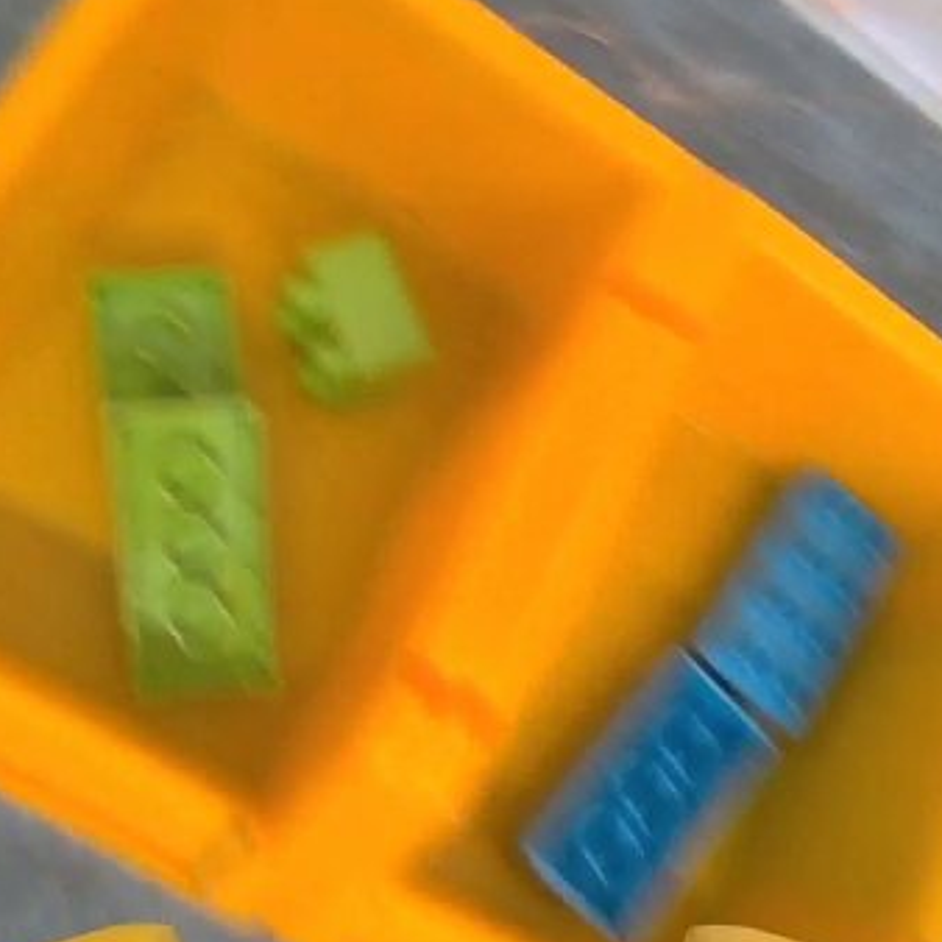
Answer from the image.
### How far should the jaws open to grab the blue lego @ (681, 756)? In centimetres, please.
3.6

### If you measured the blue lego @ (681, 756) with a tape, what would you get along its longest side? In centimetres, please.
6.4

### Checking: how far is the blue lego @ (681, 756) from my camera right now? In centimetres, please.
26.9

